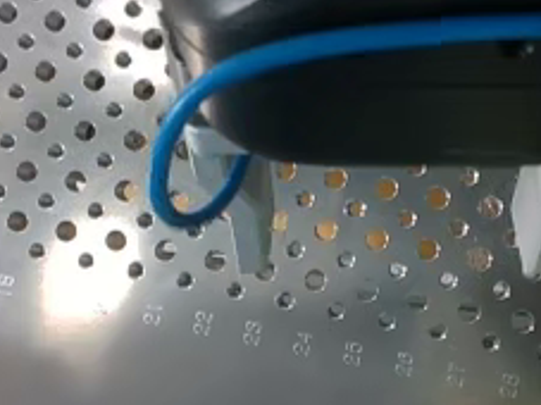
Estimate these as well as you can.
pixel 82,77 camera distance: 29.7 cm
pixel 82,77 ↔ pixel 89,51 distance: 1.1 cm
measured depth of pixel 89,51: 29.7 cm
